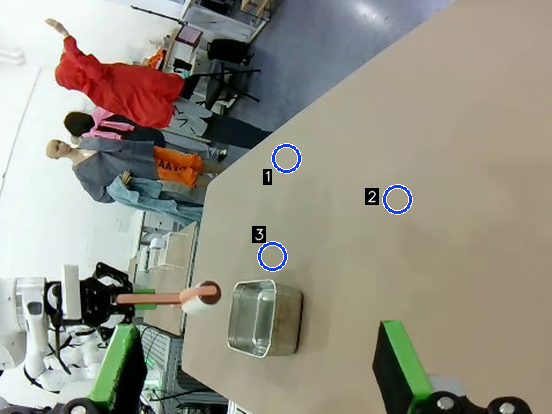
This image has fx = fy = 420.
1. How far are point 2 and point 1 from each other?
36.1 cm
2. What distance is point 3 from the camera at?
79.5 cm
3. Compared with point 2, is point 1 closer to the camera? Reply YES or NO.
NO
